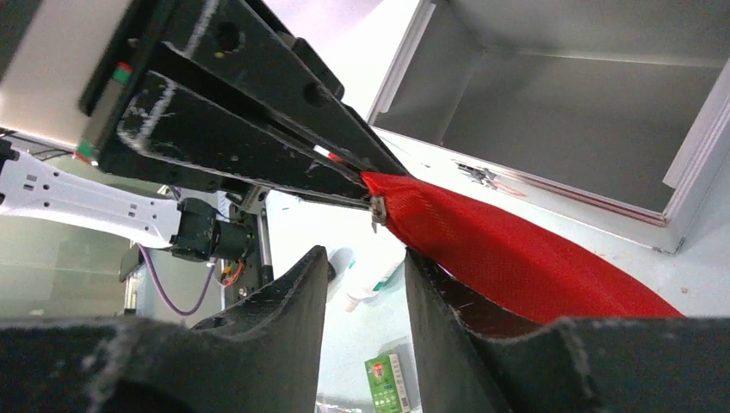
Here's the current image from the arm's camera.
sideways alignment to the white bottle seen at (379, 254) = right 1.3 cm
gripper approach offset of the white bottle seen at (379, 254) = 13.7 cm
